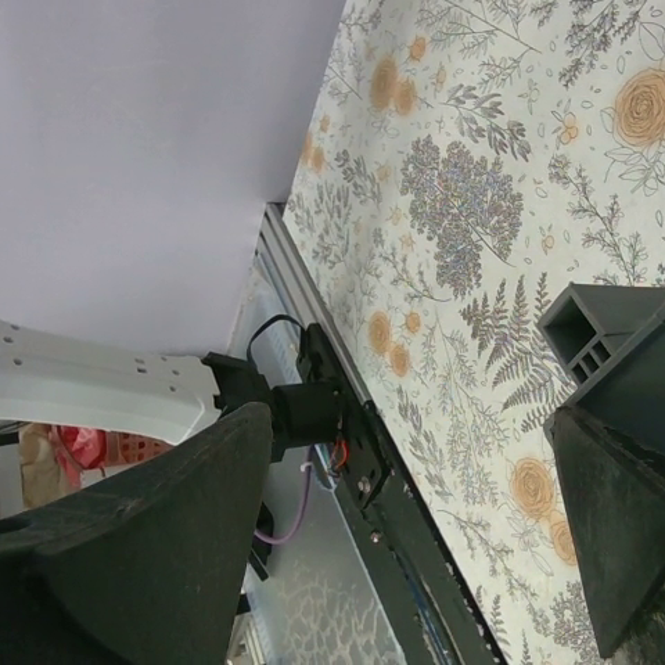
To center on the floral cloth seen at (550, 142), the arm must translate right.
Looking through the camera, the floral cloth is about 36.9 cm away.
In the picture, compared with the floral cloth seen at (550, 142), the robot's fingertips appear lower.
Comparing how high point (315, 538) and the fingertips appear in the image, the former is lower.
